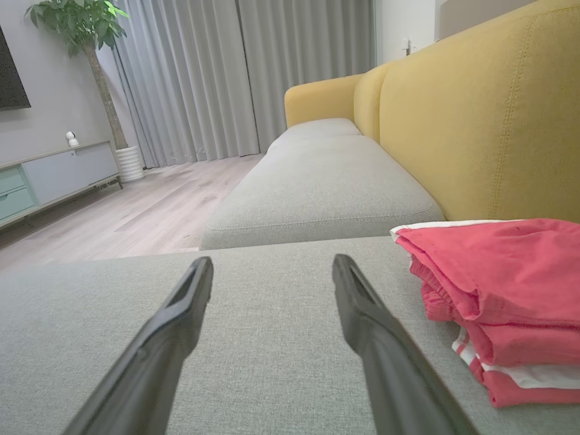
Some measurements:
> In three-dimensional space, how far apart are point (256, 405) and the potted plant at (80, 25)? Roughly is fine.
The 3D distance between point (256, 405) and the potted plant at (80, 25) comes to 369 cm.
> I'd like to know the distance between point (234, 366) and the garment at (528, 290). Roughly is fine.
The straight-line distance between point (234, 366) and the garment at (528, 290) is 23 cm.
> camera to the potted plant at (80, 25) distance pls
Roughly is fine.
The distance between the lens and the potted plant at (80, 25) is 270 cm.
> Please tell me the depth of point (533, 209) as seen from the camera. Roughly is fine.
Point (533, 209) lies at roughly 52 cm from the camera.
